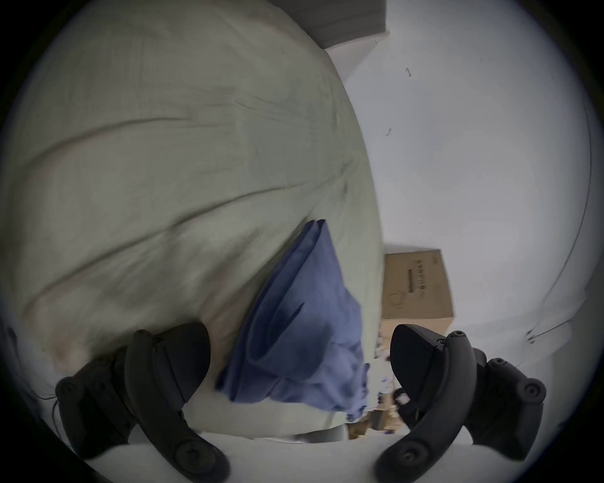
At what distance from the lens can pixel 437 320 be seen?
796 mm

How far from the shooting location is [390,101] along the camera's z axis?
28.08 inches

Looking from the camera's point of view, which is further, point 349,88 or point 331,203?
point 349,88

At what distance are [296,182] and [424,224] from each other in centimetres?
128.8

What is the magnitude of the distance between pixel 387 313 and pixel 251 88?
118.6 cm

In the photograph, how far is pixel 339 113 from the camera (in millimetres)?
402

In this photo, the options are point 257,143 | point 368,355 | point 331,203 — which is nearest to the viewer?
point 257,143

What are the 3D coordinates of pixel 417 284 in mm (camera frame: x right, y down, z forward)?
(792, 288, 1045)

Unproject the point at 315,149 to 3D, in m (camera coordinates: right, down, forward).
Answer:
(0.018, -0.126, 0.221)

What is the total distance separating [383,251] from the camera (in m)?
1.248

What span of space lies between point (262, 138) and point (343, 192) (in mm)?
236

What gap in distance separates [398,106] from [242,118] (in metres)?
1.076

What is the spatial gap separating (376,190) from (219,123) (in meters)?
1.185

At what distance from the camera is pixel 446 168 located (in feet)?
2.643

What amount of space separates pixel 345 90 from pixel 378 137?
34.3 centimetres

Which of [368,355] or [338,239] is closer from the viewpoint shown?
[338,239]

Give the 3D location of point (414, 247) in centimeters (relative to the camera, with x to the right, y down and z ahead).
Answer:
(89.6, 4.3, 124.9)

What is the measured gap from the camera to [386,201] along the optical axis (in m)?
1.123

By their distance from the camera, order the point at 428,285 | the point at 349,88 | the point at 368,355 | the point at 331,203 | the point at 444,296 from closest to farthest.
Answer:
1. the point at 331,203
2. the point at 368,355
3. the point at 349,88
4. the point at 444,296
5. the point at 428,285

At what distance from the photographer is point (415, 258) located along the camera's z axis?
1.227 meters

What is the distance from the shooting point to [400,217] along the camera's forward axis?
1149mm

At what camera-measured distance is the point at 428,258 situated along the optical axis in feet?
3.857
